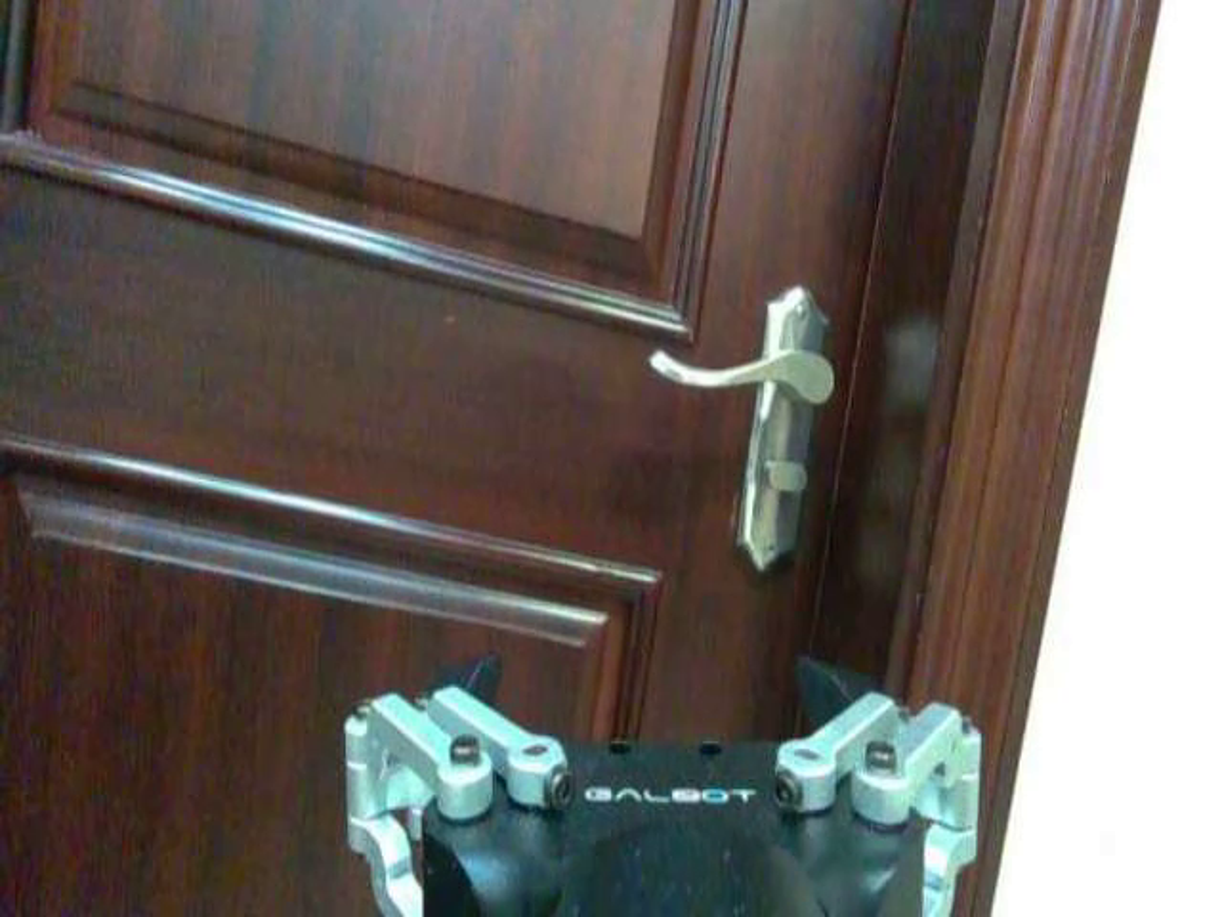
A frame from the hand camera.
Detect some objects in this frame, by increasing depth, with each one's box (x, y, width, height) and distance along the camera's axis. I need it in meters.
- silver door handle: [649, 287, 185, 284], 0.384 m
- brown wooden door: [0, 0, 907, 915], 0.393 m

